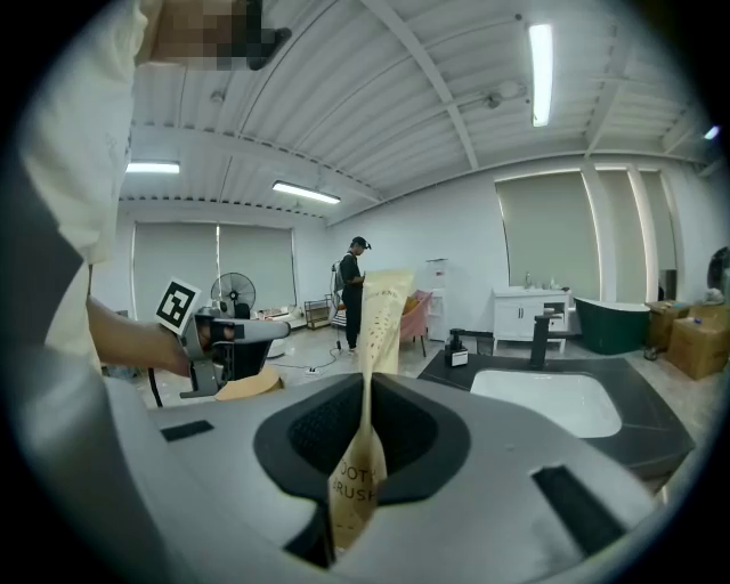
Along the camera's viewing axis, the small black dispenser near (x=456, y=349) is 1.9 feet out.
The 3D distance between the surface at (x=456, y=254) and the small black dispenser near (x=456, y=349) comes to 8.4 feet.
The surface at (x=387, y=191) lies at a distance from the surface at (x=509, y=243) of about 8.1 feet.
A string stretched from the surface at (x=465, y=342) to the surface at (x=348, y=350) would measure 6.2 feet.
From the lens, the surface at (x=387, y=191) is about 10.7 feet away.
